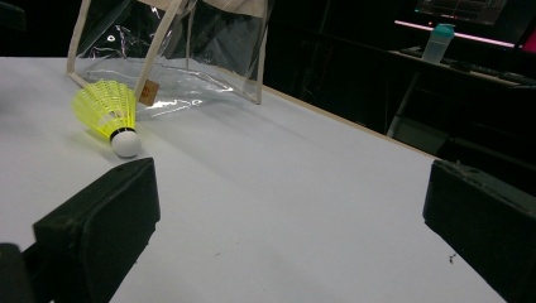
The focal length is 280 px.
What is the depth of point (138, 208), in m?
0.074
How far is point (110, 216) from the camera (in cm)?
6.1
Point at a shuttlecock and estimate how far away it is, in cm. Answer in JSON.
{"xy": [105, 100], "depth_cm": 28.4}
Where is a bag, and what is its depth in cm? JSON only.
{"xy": [180, 47], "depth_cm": 40.5}
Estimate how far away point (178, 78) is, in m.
0.442
